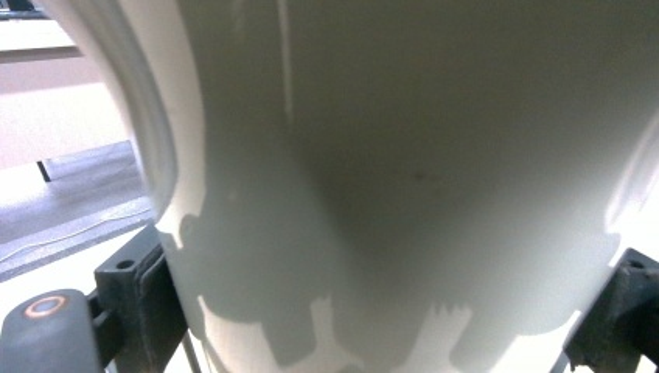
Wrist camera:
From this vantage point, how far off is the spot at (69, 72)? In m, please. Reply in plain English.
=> The depth of the spot at (69, 72) is 1.125m.
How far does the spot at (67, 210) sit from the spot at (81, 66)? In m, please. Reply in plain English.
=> The Euclidean distance from the spot at (81, 66) to the spot at (67, 210) measures 0.706m.
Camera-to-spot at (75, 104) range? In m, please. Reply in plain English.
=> The range from the camera to the spot at (75, 104) is 1.173m.
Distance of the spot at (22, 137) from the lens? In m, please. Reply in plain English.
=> Relative to the camera, the spot at (22, 137) sits at a depth of 1.104m.
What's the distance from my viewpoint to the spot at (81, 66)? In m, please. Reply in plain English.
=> The spot at (81, 66) sits 1.143m from the camera.
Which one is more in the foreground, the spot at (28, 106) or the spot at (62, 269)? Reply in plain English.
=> Between the spot at (28, 106) and the spot at (62, 269), the one more in the foreground is the spot at (62, 269).
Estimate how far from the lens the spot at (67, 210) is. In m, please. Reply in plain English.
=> The spot at (67, 210) is at a depth of 1.495m.
